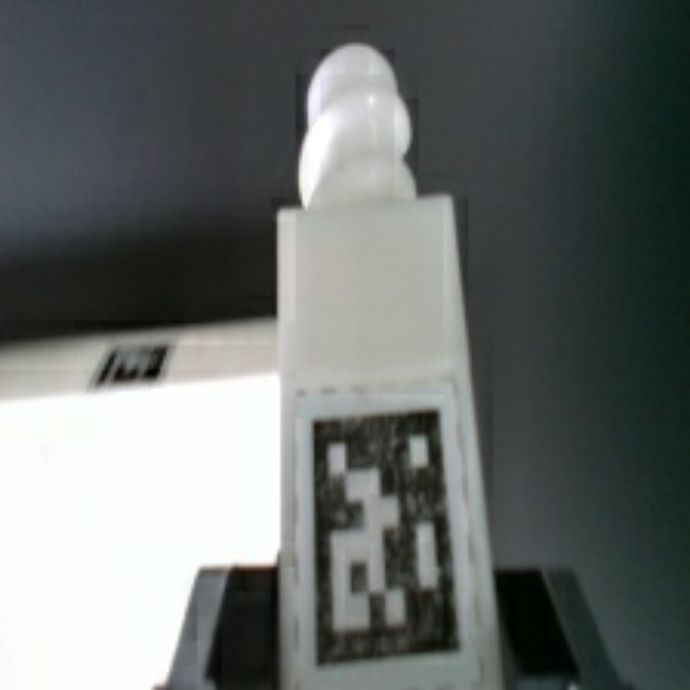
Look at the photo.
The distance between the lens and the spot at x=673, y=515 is 0.23 metres.
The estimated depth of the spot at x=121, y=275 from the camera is 0.18 metres.
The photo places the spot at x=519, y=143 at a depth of 0.19 metres.
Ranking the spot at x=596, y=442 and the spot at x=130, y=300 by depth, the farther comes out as the spot at x=596, y=442.
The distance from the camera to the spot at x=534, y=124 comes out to 0.18 metres.
